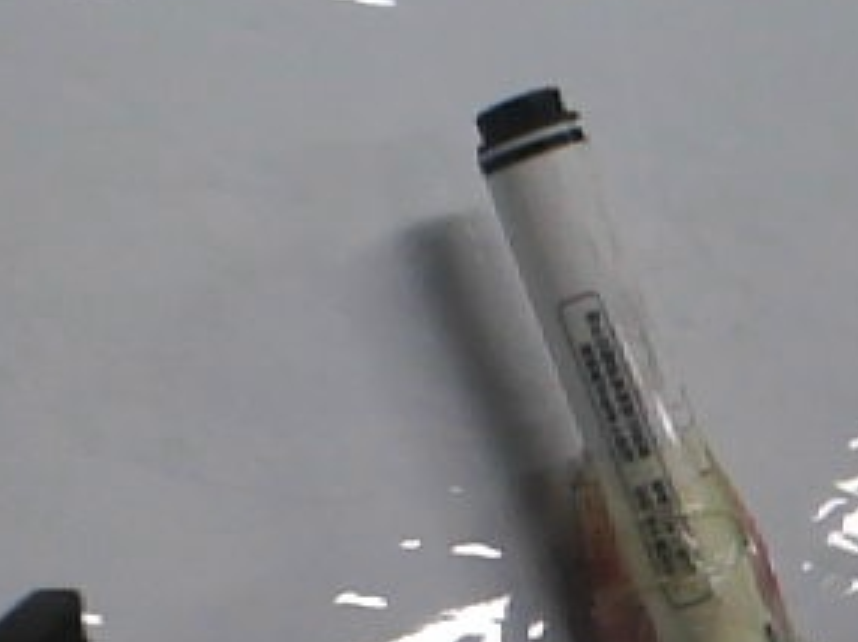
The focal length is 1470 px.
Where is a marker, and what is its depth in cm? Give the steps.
Pixel: (685, 544)
Opposite edges: (624, 593), (762, 552)
Span in the image = √((762 - 624)² + (593 - 552)²) = 144 px
True span ≈ 1.9 cm
Distance = focal length × true span / span in the image = 1470 × 1.9 / 144 = 19.4 cm
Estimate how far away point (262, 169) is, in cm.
20.5
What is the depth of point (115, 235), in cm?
19.7
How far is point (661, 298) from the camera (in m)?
0.22
